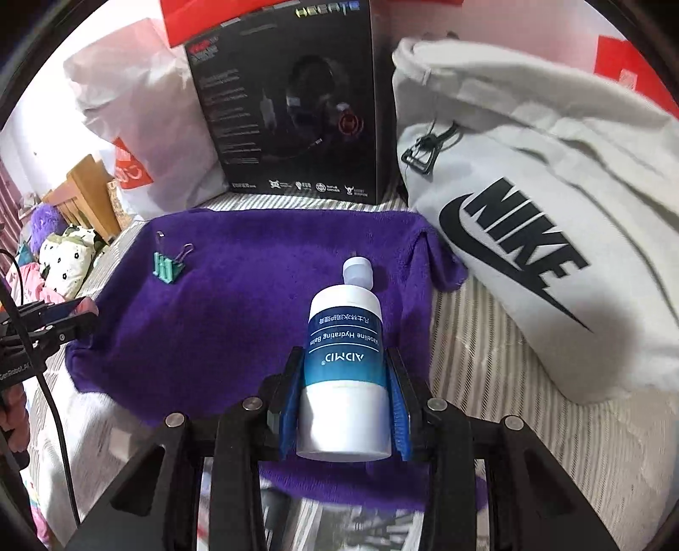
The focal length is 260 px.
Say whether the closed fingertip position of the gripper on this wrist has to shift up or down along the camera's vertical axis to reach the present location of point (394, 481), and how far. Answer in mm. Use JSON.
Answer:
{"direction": "down", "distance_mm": 72}

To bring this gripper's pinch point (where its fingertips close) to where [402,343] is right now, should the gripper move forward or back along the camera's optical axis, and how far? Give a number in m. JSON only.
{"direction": "forward", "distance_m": 0.031}

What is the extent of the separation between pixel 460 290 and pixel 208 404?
22.4 cm

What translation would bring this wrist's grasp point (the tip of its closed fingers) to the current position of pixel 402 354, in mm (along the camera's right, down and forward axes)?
(34, 4, 25)

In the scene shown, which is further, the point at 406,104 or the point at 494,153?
the point at 406,104

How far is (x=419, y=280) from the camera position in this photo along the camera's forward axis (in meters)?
0.18

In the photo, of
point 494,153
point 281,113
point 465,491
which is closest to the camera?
point 465,491

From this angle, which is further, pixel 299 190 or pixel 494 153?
pixel 299 190

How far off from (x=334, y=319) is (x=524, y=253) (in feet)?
0.42

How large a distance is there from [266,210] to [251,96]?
5.20 inches

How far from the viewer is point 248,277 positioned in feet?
0.76

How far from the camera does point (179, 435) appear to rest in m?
0.06

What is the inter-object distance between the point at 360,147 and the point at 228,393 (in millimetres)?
249

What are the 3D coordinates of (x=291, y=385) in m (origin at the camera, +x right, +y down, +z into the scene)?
(-0.019, 0.034, 0.087)

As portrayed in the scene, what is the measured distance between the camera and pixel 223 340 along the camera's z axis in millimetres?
194

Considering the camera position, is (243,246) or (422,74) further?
(243,246)

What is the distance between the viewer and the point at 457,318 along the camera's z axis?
195 mm

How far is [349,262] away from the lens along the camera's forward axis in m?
0.20

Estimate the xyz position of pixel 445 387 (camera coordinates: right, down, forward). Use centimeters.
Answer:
(7.0, 6.9, 16.4)

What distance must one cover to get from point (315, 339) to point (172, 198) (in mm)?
332

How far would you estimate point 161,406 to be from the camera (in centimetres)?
16.0

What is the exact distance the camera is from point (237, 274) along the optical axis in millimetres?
235

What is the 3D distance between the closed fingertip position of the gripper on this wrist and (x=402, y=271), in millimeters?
98

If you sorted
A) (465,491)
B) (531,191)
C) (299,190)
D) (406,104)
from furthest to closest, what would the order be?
(299,190), (406,104), (531,191), (465,491)

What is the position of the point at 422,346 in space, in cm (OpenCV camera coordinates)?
(4.5, 3.4, 14.7)

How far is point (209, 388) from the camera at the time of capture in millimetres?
170

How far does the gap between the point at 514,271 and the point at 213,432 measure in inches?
7.38
